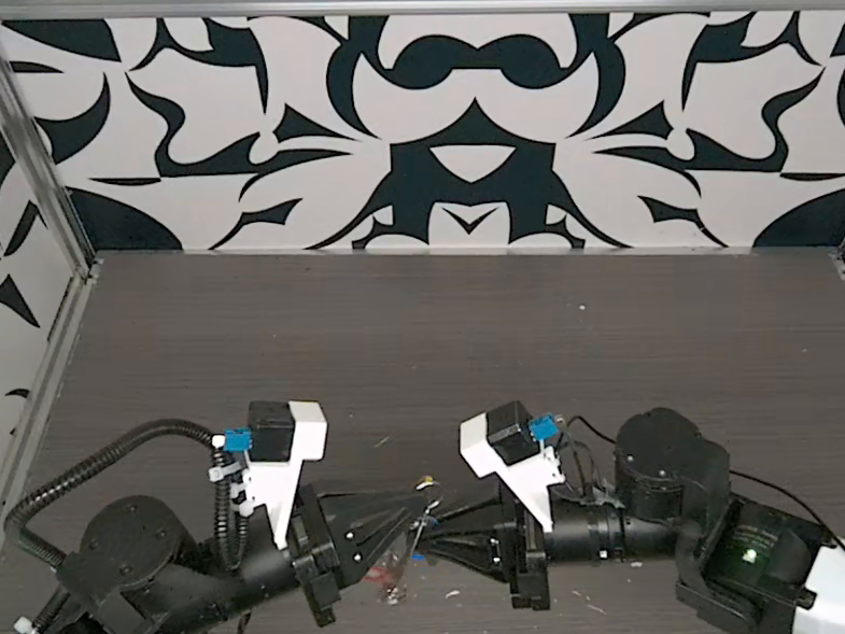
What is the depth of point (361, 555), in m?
0.566
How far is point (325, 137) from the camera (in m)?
1.128
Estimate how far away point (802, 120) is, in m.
1.100
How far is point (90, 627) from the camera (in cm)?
52.5
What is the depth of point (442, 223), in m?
1.232
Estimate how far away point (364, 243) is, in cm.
125.8
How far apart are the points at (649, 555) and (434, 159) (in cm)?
71.6
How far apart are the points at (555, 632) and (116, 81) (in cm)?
85.7
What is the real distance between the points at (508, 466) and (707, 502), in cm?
12.8
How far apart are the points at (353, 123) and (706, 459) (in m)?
0.758
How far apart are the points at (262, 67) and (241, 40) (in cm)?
5.3
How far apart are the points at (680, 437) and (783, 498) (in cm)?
10.8
